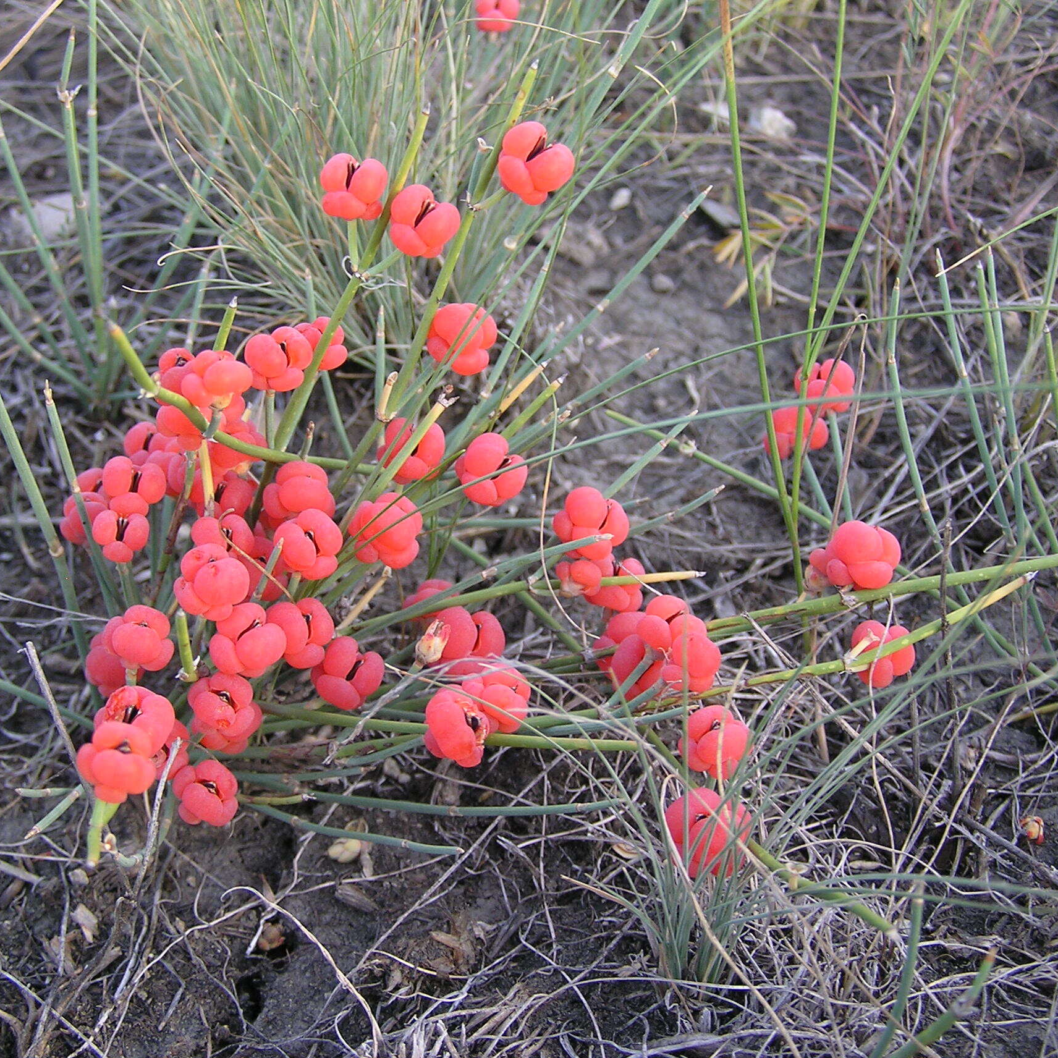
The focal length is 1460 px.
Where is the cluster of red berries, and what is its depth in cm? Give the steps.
Location: (421, 204)
Edge pixels: (330, 215), (570, 150)
Size in the image = √((570 - 330)² + (215 - 150)²) = 249 px
Real size ≈ 3.0 cm
Distance from the camera = focal length · real size / size in the image = 1460 · 3.0 / 249 = 17.6 cm
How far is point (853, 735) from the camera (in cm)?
22.5
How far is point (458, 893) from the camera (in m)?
0.219
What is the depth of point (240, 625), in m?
0.183
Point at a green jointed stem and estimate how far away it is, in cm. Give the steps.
Location: (456, 249)
Edge pixels: (391, 416), (535, 62)
Size in the image = √((535 - 391)² + (416 - 62)²) = 382 px
Real size ≈ 4.9 cm
Distance from the camera = focal length · real size / size in the image = 1460 · 4.9 / 382 = 18.7 cm
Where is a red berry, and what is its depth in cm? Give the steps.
Location: (707, 832)
Edge pixels: (689, 791), (726, 877)
Size in the image = √((726 - 689)² + (877 - 791)²) = 94 px
Real size ≈ 1.2 cm
Distance from the camera = focal length · real size / size in the image = 1460 · 1.2 / 94 = 18.6 cm
